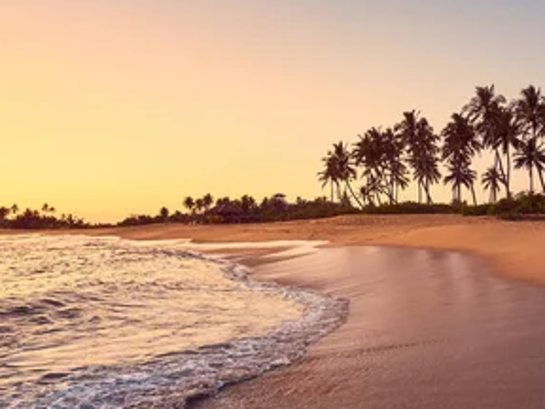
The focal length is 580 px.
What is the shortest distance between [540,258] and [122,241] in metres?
44.4

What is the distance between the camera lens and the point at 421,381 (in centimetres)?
525

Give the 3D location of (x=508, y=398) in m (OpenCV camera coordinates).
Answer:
(1.95, 1.61, 4.47)

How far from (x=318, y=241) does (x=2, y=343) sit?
94.9ft

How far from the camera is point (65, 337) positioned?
8833 millimetres

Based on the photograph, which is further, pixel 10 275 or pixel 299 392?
pixel 10 275

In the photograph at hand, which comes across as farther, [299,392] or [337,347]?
[337,347]

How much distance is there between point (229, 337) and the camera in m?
8.25

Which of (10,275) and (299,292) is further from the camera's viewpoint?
(10,275)

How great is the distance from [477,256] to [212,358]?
13877mm

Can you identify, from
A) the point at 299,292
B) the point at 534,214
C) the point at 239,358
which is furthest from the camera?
the point at 534,214

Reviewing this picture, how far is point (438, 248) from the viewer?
23.5 metres

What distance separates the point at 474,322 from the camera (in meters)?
7.85

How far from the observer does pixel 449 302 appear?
9.90 metres

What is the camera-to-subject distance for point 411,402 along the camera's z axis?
465 cm

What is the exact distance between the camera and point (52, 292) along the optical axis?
13.8m

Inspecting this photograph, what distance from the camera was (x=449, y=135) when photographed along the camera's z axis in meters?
74.0

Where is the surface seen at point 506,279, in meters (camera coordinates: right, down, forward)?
(5.33, 1.70, 12.50)

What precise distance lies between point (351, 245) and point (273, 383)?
81.0 ft

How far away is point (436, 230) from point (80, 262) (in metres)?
17.3

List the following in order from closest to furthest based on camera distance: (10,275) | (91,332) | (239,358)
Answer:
(239,358) < (91,332) < (10,275)

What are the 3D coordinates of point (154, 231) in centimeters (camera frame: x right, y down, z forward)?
(-1317, 329, 6825)

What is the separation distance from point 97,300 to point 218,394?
312 inches
